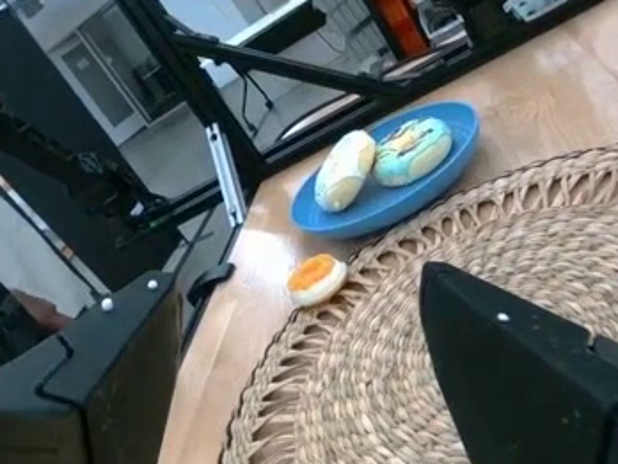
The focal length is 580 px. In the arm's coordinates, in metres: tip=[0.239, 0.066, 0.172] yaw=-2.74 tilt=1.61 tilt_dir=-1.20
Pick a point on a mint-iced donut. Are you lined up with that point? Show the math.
Mint-iced donut: at (412, 150)
Going straight down, the gripper lands: below the picture
Error right in the picture ~ 0.070 m
Error up in the picture ~ 0.398 m
Picture right, in the arm's axes = (cos(yaw), sin(yaw)) = (cos(-2.74), sin(-2.74)) = (-0.920, -0.391)
Picture up, in the arm's axes = (-sin(yaw), cos(yaw)) = (0.391, -0.920)
Move = error right * picture right + error up * picture up = 0.070 * (-0.920, -0.391) + 0.398 * (0.391, -0.920) = (0.091, -0.394) m
Target = tip + move = (0.239, 0.066) + (0.091, -0.394) = (0.330, -0.328) m
Length of the move = sqrt(0.091**2 + (-0.394)**2) = 0.404 m
Lined up (within 0.02 m)? 0.404 >= 0.02, so no
